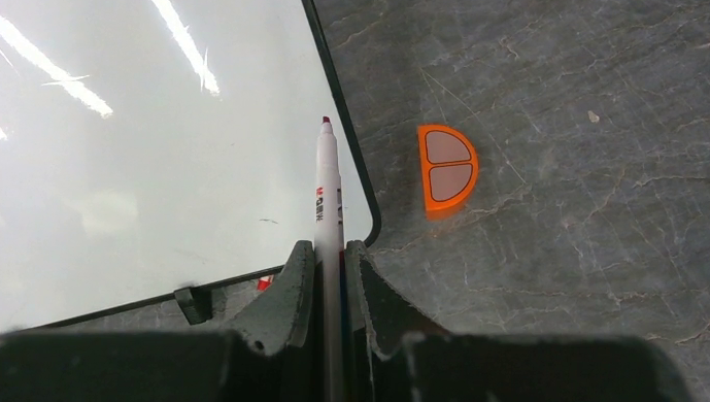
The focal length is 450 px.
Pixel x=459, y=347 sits 34 mm from the camera.
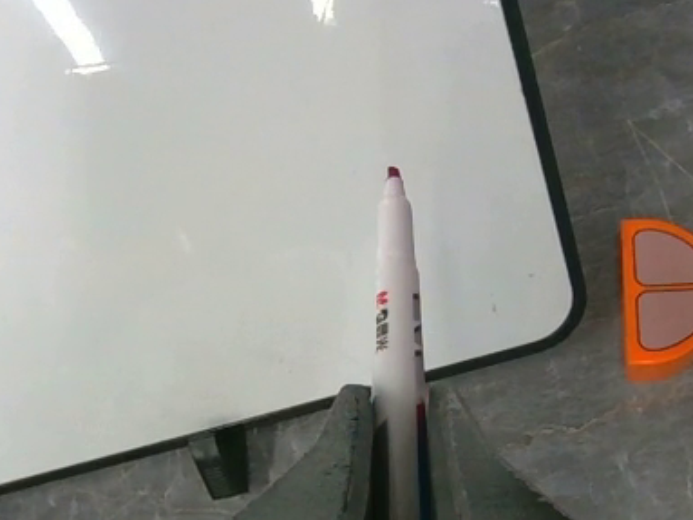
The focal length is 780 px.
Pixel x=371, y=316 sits 306 mm from the camera.
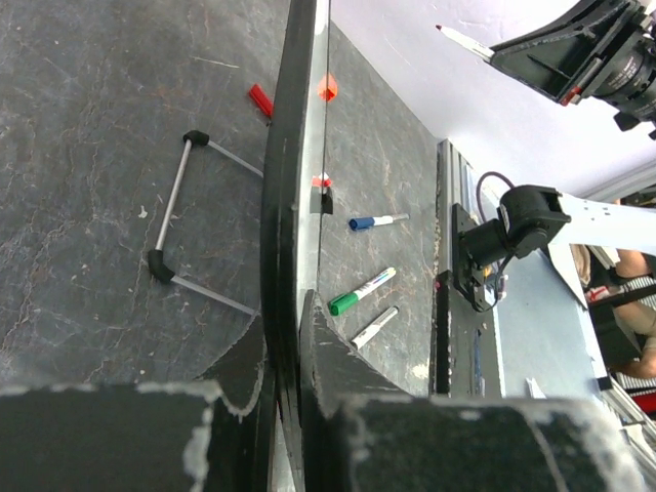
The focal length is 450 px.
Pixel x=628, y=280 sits 1725 mm from the camera.
